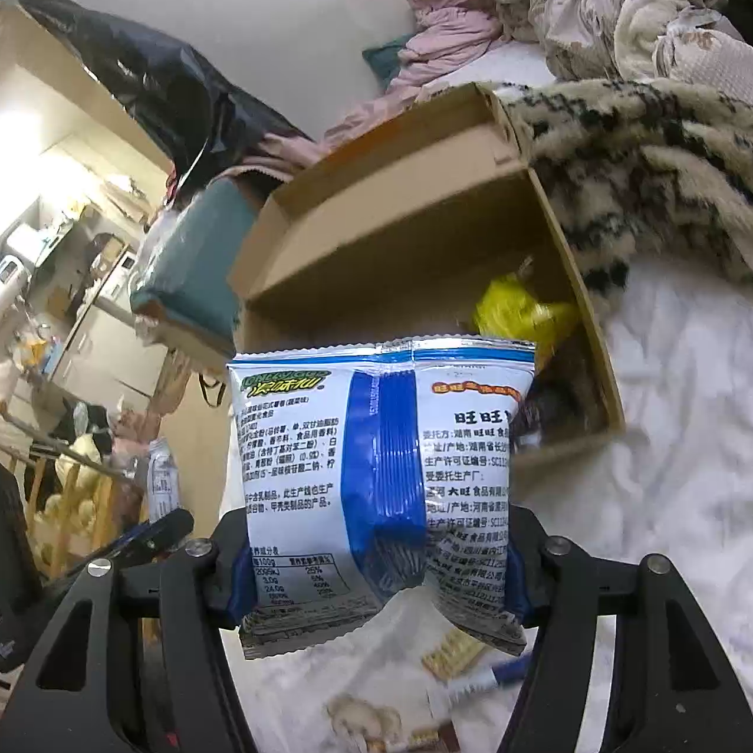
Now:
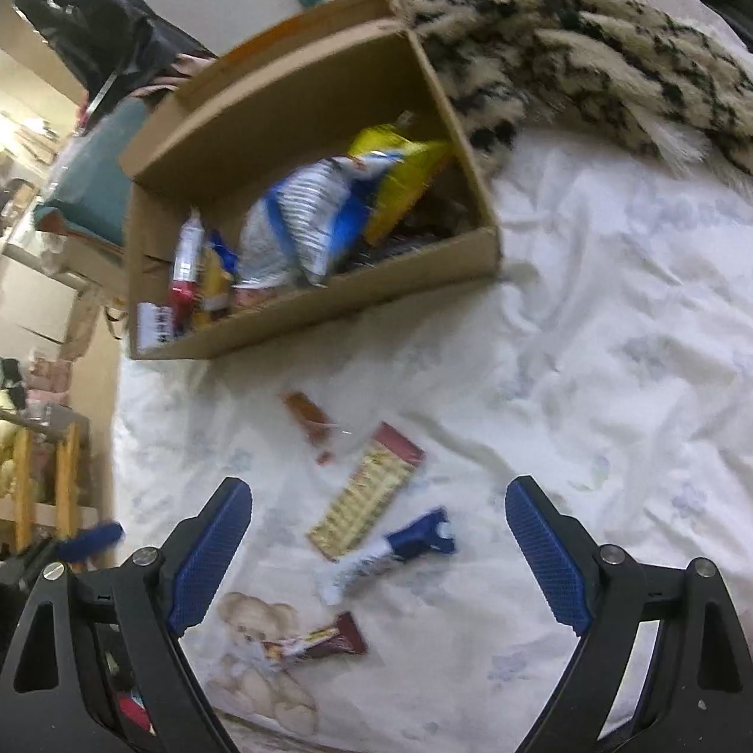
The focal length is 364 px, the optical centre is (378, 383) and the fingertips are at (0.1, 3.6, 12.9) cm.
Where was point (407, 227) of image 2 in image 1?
[532, 389]
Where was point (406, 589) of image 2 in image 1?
[502, 706]
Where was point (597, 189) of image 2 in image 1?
[703, 338]
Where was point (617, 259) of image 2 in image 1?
[717, 420]
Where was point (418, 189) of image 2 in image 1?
[546, 357]
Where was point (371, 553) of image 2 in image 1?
[478, 682]
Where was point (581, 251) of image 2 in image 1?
[687, 415]
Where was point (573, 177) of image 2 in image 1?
[681, 323]
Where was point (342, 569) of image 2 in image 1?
[452, 691]
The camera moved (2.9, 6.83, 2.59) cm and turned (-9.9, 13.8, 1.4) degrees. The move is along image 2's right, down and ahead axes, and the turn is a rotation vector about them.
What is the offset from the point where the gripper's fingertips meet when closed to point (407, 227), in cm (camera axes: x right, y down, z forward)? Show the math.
Same point in image 1: (532, 389)
Lens distortion: too large to triangulate
Depth by eye ~ 25.5 cm
Right of the camera ~ 2.2 cm
Down from the camera ~ -11.8 cm
From the fingertips = (right, down, depth) - fingertips = (2.2, -11.8, 25.5) - (0.1, 3.6, 12.9) = (2.1, -15.4, 12.6) cm
Between the fingers? no
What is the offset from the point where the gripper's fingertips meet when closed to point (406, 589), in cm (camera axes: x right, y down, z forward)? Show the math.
Same point in image 1: (502, 706)
Lens distortion: too large to triangulate
Depth by eye ~ 19.6 cm
Right of the camera ~ 1.7 cm
Down from the camera ~ 12.5 cm
From the fingertips = (right, down, depth) - fingertips = (1.7, 12.5, 19.6) - (0.1, 3.6, 12.9) = (1.6, 8.9, 6.7) cm
Between the fingers? no
